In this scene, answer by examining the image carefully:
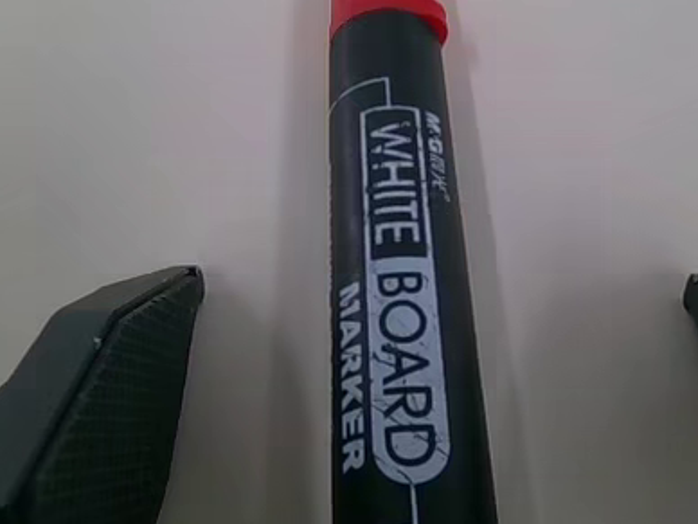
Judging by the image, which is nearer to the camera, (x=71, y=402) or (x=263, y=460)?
(x=71, y=402)

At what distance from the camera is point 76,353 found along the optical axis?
0.070 metres

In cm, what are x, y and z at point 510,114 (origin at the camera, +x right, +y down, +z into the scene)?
(2.7, -2.5, 11.7)

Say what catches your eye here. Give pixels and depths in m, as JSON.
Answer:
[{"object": "red marker", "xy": [396, 299], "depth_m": 0.080}]

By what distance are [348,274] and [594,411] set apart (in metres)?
0.039

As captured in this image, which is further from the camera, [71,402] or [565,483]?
[565,483]

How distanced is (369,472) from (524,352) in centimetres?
3.5

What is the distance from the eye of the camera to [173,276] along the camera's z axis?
0.094m

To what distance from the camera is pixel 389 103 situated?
0.311 feet

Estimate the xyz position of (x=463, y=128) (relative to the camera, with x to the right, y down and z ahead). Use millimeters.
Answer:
(19, -22, 116)

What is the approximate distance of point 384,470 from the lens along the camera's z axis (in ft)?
0.234

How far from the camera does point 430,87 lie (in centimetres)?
9.8

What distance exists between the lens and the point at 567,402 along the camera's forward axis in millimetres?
94

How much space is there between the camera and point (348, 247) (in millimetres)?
86

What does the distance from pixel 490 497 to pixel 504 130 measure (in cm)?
6.3

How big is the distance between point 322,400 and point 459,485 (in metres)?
0.029

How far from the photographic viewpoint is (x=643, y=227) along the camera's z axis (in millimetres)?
104
